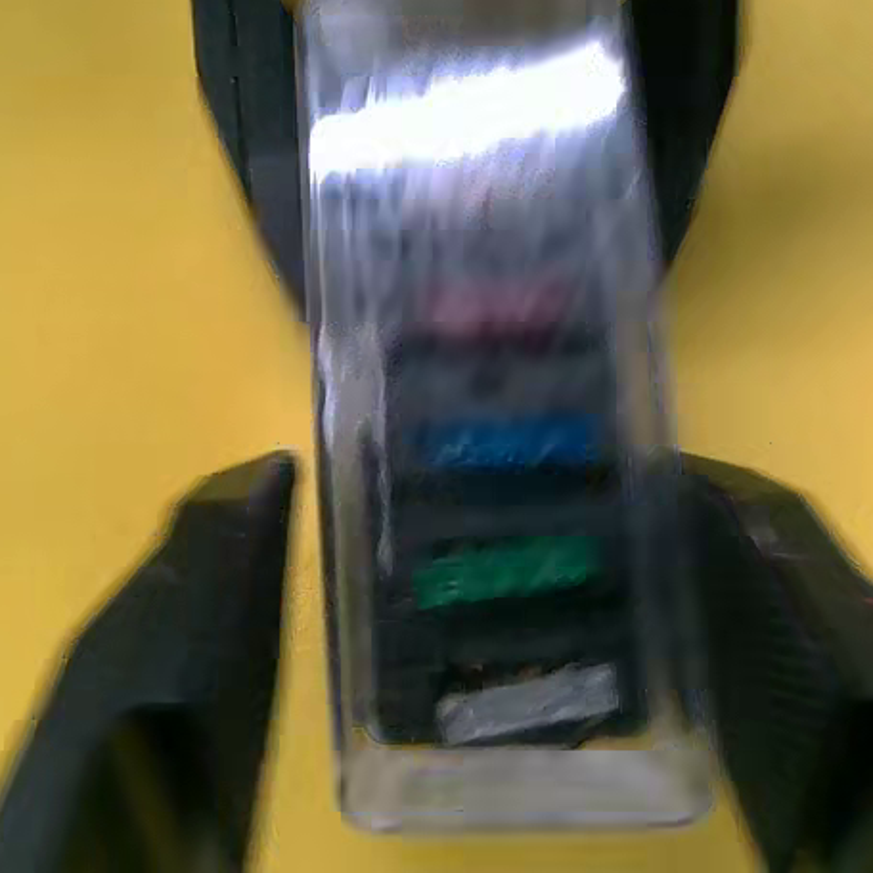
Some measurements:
the green fuse at pixel (540, 565) long side	2 cm
